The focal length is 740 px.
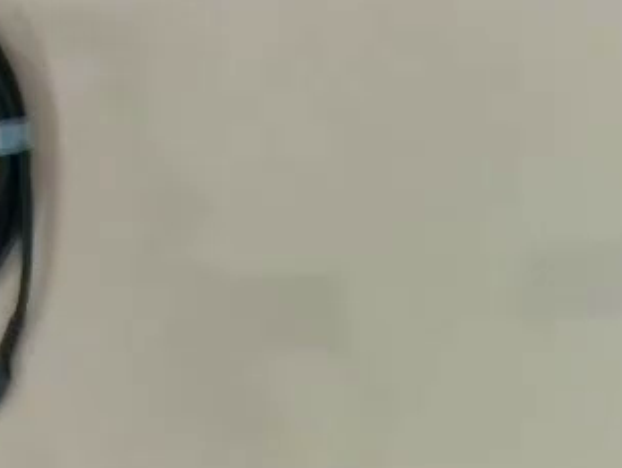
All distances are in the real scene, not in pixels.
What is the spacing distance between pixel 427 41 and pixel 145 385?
0.171 metres

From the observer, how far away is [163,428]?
0.288 meters

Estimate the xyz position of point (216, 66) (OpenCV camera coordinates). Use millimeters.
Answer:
(-35, -62, 267)

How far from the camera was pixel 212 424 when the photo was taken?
28.6cm

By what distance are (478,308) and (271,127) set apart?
4.05 inches

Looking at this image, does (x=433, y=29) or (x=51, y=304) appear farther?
(x=51, y=304)

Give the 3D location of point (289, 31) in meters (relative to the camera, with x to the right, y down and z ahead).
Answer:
(-0.008, -0.074, 0.264)

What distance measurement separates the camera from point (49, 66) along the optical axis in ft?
0.888

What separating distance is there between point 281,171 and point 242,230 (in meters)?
0.026

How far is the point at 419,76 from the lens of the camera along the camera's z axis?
10.37 inches

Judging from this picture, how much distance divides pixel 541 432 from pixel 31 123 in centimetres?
23.7

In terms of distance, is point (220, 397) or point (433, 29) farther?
point (220, 397)

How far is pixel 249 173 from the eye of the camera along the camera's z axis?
0.272m

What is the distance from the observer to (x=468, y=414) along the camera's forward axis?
0.916ft

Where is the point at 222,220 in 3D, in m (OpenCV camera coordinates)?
(-0.033, -0.005, 0.275)

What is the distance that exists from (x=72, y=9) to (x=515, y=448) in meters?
0.246

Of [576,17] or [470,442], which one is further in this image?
[470,442]

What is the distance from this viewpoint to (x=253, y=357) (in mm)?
281

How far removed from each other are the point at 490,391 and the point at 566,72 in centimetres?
12.6

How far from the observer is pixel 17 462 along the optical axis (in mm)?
294

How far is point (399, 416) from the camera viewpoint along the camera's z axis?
11.07 inches
